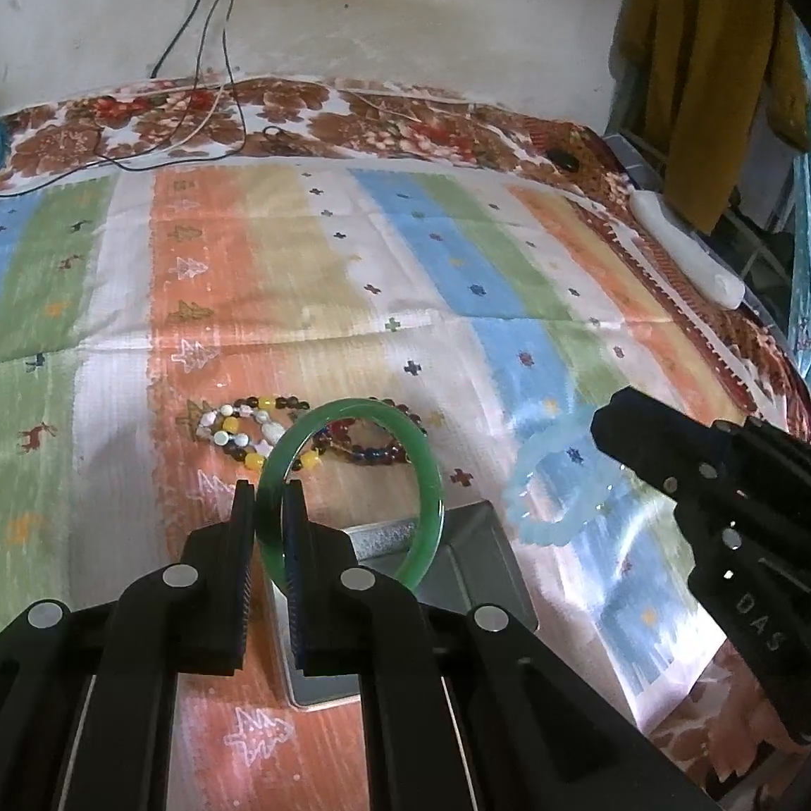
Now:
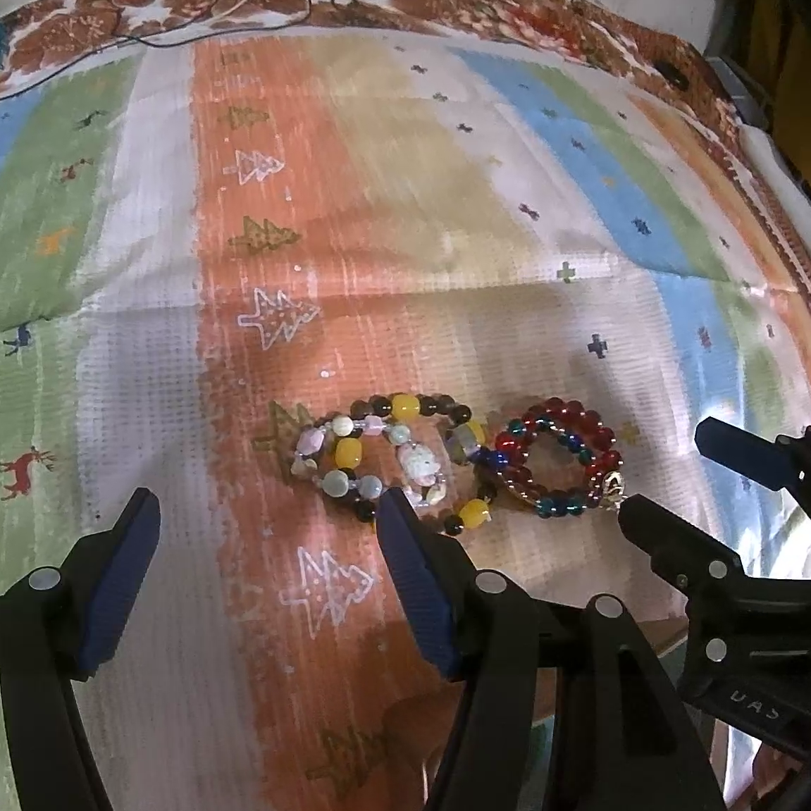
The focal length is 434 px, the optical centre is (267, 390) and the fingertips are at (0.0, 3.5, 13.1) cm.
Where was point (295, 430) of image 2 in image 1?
[200, 413]
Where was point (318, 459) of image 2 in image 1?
[212, 428]
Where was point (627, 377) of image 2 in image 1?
[438, 385]
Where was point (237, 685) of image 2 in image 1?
[158, 545]
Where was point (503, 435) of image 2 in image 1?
[333, 419]
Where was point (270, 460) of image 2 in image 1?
[185, 429]
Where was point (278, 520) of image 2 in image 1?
[188, 458]
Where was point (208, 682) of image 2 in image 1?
[141, 543]
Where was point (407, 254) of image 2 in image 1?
[278, 320]
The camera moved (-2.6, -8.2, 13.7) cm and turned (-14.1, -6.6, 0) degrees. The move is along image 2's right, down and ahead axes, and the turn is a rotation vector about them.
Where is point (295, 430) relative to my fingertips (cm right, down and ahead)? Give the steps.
In image 1: (200, 413)
Lens distortion: small
Without the rotation = (200, 413) rotated by (14.1, 6.6, 0) degrees = (250, 305)
Parallax in y = 305 − 430 = -125 px
Pixels from centre = 305 − 390 = -85 px
Depth = (focal length × move down − pixels from centre × move ahead) / parallax = (434 × (-8.2) − (-85) × 13.7) / (-125) = (-3558.8 − (-1164.5)) / (-125) = -2394.3 / (-125) = 19.2 cm
Right of the camera = (x − centre x) × depth / focal length = (295 − 267) × 19.2 / 434 = 1.2 cm
Down from the camera = (y − centre y) × depth / focal length = (430 − 390) × 19.2 / 434 = 1.8 cm
Offset = (right, down, depth) − fingertips = (1.2, 1.8, 19.2) − (0.0, 3.5, 13.1) = (1.2, -1.7, 6.1) cm
Would the fingertips close on that exact spot? no
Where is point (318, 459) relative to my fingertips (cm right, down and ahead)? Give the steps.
In image 1: (212, 428)
Lens distortion: small
Without the rotation = (212, 428) rotated by (14.1, 6.6, 0) degrees = (262, 321)
Parallax in y = 321 − 459 = -138 px
Pixels from centre = 321 − 390 = -69 px
Depth = (focal length × move down − pixels from centre × move ahead) / parallax = (434 × (-8.2) − (-69) × 13.7) / (-138) = (-3558.8 − (-945.3)) / (-138) = -2613.5 / (-138) = 18.9 cm
Right of the camera = (x − centre x) × depth / focal length = (318 − 267) × 18.9 / 434 = 2.2 cm
Down from the camera = (y − centre y) × depth / focal length = (459 − 390) × 18.9 / 434 = 3.0 cm
Offset = (right, down, depth) − fingertips = (2.2, 3.0, 18.9) − (0.0, 3.5, 13.1) = (2.2, -0.5, 5.8) cm
Would the fingertips close on that exact spot? no
